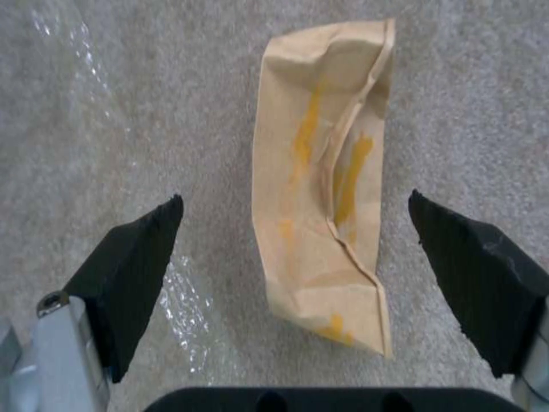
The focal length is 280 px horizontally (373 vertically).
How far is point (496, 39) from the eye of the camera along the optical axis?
234 mm

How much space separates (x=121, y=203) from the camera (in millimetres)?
244

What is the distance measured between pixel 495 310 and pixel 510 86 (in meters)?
0.22

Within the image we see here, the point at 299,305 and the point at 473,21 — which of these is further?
the point at 473,21

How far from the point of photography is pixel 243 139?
24.1cm

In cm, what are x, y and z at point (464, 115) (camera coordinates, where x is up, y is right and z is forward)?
(5.5, 15.6, 23.2)

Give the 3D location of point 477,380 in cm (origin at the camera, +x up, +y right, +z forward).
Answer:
(-10.4, 15.8, 21.8)

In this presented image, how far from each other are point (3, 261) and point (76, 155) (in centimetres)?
9.6

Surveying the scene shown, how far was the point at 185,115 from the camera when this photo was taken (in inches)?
9.64

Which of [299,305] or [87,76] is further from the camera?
[87,76]

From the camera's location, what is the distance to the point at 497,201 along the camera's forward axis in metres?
0.23

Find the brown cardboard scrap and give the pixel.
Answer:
[323, 189]

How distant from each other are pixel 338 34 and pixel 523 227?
195mm

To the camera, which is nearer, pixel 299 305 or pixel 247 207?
pixel 299 305

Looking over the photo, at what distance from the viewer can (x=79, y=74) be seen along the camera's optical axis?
25.2 centimetres

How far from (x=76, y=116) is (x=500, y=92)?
0.37m

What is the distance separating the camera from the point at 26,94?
254mm

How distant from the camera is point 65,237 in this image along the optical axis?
0.24 metres
